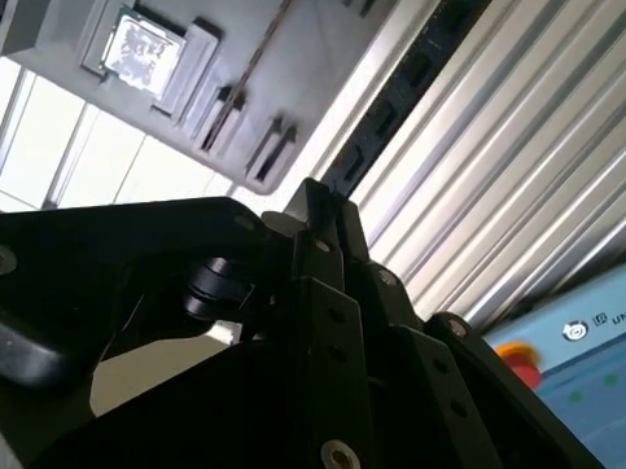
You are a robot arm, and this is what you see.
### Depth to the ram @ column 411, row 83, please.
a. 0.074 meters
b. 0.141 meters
b

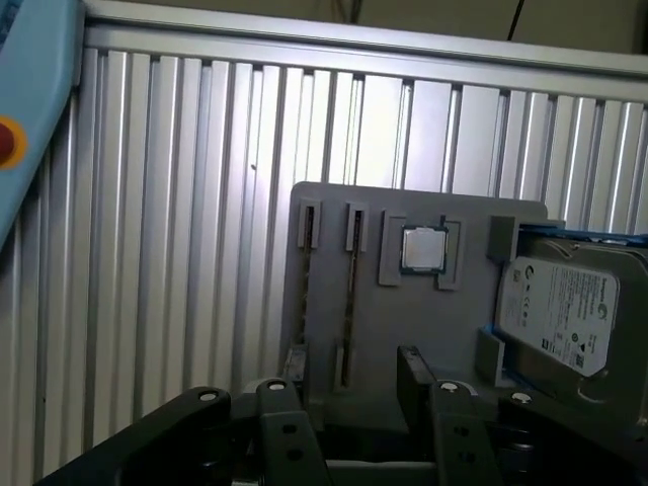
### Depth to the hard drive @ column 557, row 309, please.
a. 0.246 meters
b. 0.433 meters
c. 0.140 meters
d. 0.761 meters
a

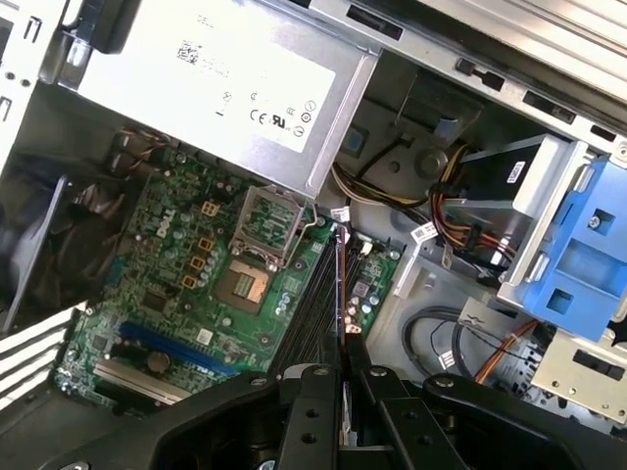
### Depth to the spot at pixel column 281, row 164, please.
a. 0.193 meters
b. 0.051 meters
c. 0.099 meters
a

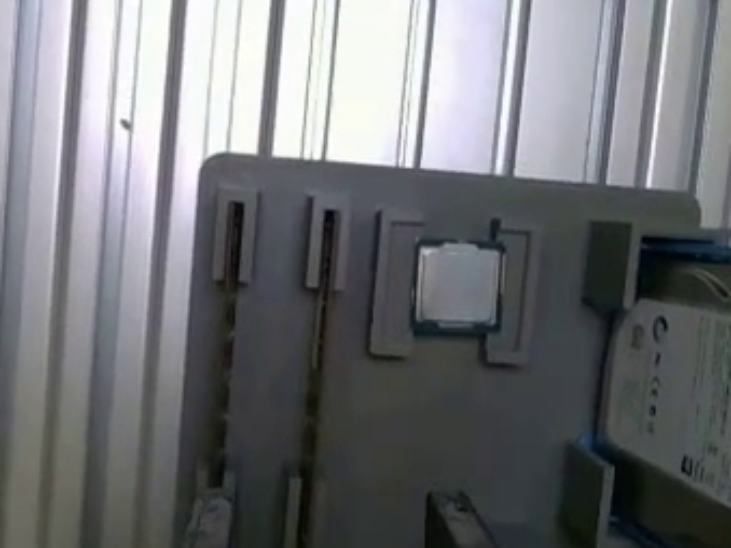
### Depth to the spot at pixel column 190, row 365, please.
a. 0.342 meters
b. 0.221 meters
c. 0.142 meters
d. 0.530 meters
a

